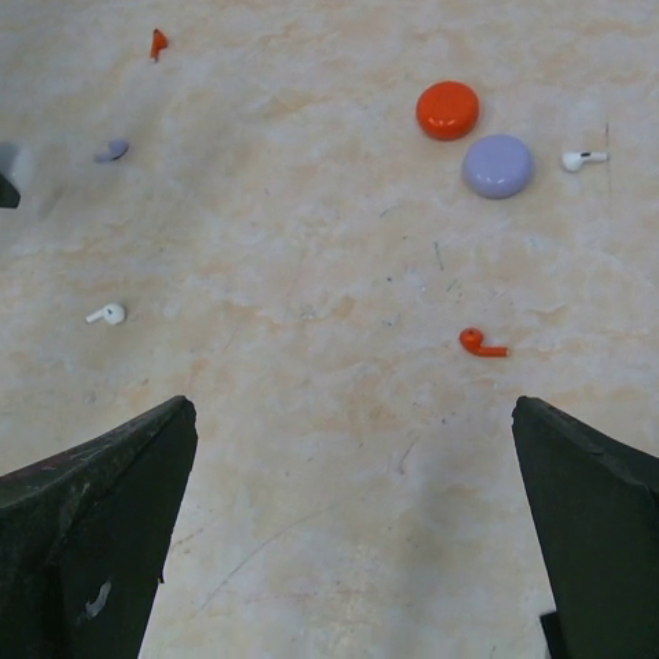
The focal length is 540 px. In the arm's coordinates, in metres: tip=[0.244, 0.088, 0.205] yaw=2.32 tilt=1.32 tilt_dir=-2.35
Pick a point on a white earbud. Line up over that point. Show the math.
White earbud: at (571, 158)
Spot straight below the gripper: (414, 505)
Error right in the picture ≈ 0.122 m
Error up in the picture ≈ 0.233 m
Picture right, in the arm's axes = (cos(yaw), sin(yaw)) = (cos(2.32), sin(2.32)) = (-0.681, 0.732)
Picture up, in the arm's axes = (-sin(yaw), cos(yaw)) = (-0.732, -0.681)
Move = error right * picture right + error up * picture up = 0.122 * (-0.681, 0.732) + 0.233 * (-0.732, -0.681) = (-0.254, -0.069) m
New position = tip + move = (0.244, 0.088) + (-0.254, -0.069) = (-0.010, 0.019) m
Length of the move = sqrt((-0.254)^2 + (-0.069)^2) = 0.263 m
Lined up already (within 0.02 m)? 0.263 >= 0.02, so no
